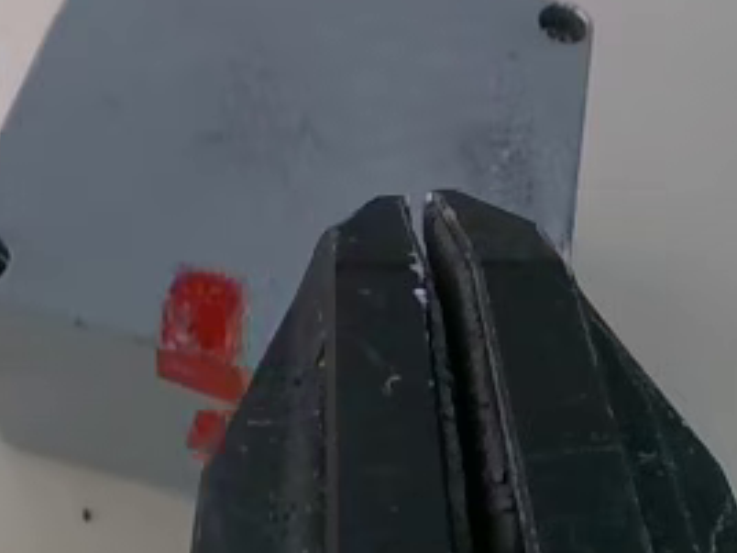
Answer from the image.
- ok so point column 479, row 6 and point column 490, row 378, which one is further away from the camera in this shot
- point column 479, row 6
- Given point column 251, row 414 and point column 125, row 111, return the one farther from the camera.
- point column 125, row 111
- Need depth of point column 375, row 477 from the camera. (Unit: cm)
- approximately 6.2 cm
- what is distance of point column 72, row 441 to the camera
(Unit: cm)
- approximately 16.7 cm
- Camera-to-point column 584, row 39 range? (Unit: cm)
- approximately 16.8 cm
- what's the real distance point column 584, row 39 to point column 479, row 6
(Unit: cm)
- approximately 1.7 cm
